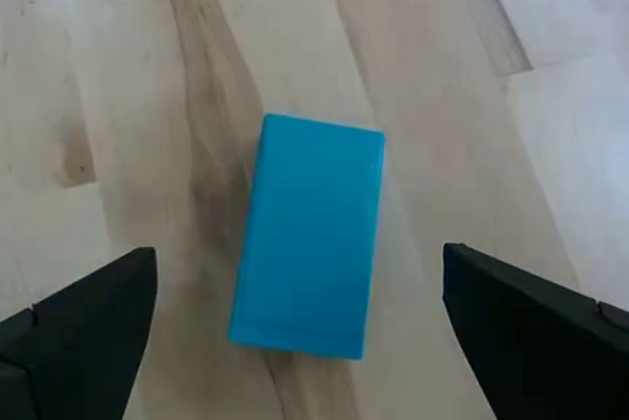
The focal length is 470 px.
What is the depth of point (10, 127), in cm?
15.2
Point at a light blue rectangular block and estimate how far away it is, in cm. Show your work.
Position in the image: (309, 235)
Edge pixels: (295, 350), (327, 123)
Size in pixels = sqrt((327 - 295)^2 + (350 - 123)^2) = 229 px
Real size: about 6.3 cm
Distance = focal length * real size / size in pixels = 470 * 6.3 / 229 = 12.9 cm
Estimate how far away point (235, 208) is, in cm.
15.0
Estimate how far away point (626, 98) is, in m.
0.162
